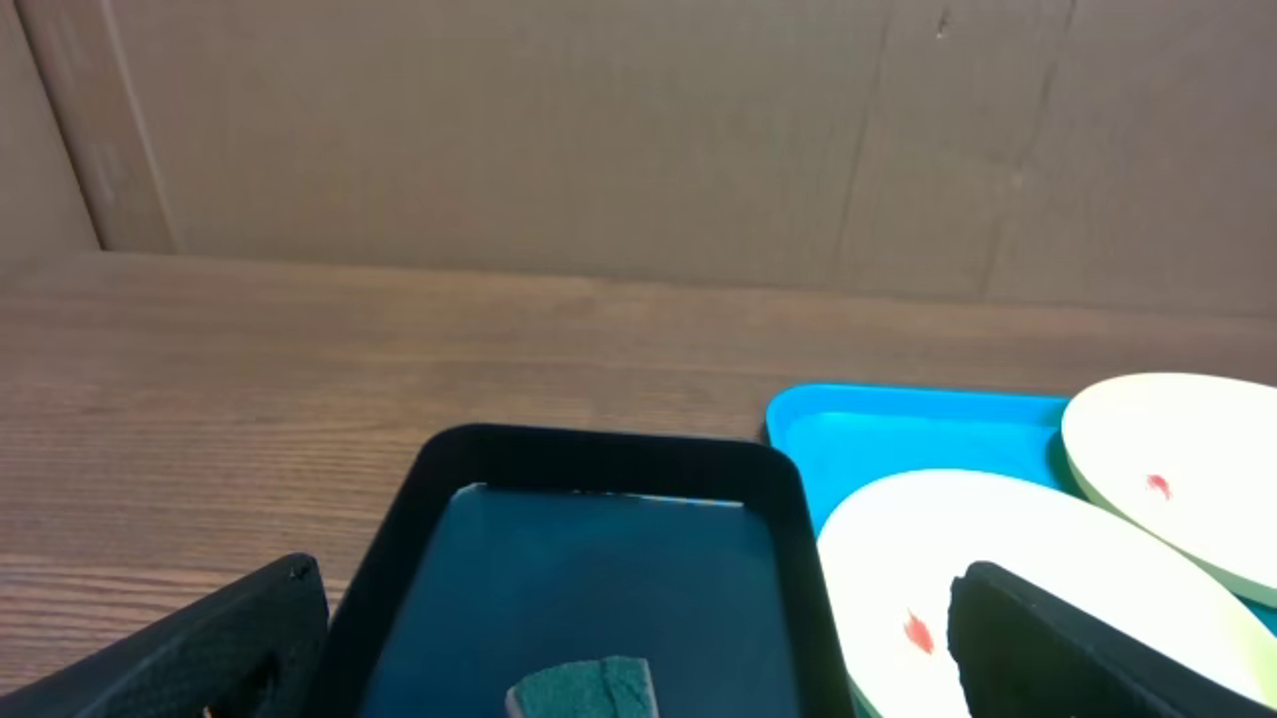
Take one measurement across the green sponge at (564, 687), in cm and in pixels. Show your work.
Actual span ≈ 4.8 cm
Endpoints: (513, 687), (651, 687)
Span in pixels = 651 - 513 = 138 px
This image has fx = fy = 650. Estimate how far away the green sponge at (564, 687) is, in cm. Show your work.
Distance from the camera = focal length * actual span / span in pixels = 650 * 4.8 / 138 = 22.6 cm
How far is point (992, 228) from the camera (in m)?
0.586
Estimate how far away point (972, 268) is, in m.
0.605
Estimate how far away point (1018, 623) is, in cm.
7.8
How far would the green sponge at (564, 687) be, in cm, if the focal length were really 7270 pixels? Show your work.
Distance from the camera = focal length * actual span / span in pixels = 7270 * 4.8 / 138 = 252.9 cm
